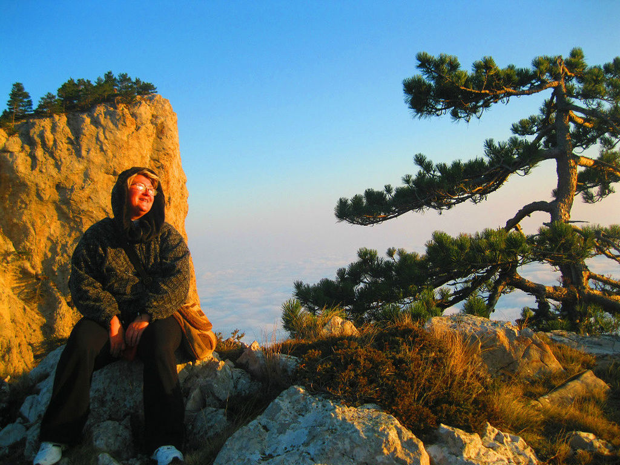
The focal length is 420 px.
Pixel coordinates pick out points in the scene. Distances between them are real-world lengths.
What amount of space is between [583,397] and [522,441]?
1.50 metres

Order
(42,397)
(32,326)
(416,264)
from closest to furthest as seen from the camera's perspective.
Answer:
1. (42,397)
2. (32,326)
3. (416,264)

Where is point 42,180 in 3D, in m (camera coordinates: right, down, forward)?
(-3.81, -0.74, 5.95)

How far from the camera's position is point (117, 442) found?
3.34 metres

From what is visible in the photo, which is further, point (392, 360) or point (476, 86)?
point (476, 86)

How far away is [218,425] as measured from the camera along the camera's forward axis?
11.3 ft

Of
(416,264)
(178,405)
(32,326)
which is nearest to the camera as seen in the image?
(178,405)

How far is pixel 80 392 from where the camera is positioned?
3.18 metres

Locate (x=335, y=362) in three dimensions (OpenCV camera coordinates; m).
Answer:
(0.21, 1.11, 3.56)

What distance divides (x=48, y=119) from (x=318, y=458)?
613 cm

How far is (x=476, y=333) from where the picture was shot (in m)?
4.61

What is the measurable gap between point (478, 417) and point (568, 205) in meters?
6.46

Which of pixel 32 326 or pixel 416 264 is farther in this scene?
pixel 416 264

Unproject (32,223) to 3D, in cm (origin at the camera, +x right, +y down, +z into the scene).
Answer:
(-396, -13, 597)

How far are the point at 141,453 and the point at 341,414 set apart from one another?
1.71 metres

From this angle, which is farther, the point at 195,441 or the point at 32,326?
the point at 32,326

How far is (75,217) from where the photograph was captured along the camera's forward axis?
20.0ft

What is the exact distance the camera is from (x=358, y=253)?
8.45m

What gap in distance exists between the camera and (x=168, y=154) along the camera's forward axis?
271 inches

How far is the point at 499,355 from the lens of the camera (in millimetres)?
4477

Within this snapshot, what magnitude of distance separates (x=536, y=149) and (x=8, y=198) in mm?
8523

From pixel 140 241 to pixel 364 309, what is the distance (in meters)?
4.64

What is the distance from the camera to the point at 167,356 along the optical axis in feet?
10.8
